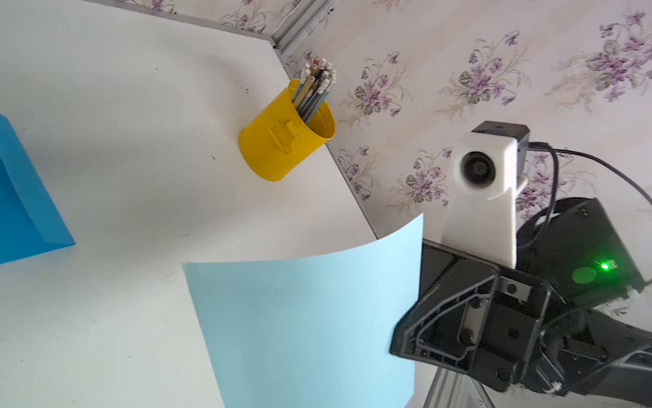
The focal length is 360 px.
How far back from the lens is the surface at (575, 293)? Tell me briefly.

Roughly 10.4 in.

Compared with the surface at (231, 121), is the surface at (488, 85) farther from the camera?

Yes.

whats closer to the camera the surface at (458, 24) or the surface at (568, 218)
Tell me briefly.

The surface at (568, 218), I think.

